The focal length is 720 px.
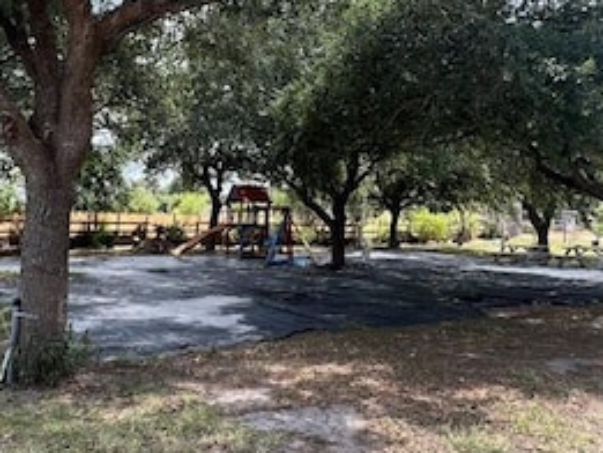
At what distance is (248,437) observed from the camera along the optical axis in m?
4.64

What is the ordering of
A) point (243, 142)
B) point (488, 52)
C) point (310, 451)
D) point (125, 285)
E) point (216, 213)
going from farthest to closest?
point (216, 213)
point (243, 142)
point (125, 285)
point (488, 52)
point (310, 451)

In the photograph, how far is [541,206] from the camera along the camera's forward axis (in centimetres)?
2409

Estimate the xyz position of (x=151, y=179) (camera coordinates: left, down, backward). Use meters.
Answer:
(5.88, -1.85, -27.54)

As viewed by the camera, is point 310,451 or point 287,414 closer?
point 310,451

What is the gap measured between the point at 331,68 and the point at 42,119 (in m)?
7.08

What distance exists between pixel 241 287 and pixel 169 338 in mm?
5316

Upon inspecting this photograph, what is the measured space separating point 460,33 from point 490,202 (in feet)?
55.5

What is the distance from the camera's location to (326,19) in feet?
33.1

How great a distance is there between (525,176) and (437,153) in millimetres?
2075

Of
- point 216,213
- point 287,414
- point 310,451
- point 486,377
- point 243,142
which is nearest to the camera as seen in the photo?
point 310,451

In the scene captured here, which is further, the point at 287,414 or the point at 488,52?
the point at 488,52

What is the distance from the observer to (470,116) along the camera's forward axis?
10.9 metres

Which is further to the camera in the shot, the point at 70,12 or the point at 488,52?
the point at 488,52

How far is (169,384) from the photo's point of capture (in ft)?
19.8

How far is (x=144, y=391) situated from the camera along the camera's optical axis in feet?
18.8

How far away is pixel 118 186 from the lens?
23.7 meters

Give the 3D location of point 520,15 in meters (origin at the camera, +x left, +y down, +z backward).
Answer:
(-2.83, -2.76, -9.50)

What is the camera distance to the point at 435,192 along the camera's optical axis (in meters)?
26.3

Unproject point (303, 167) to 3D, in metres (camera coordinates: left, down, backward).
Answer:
(-0.01, -1.38, -16.69)

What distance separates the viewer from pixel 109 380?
608cm

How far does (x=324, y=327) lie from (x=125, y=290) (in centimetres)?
475

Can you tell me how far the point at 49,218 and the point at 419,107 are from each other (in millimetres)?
6952
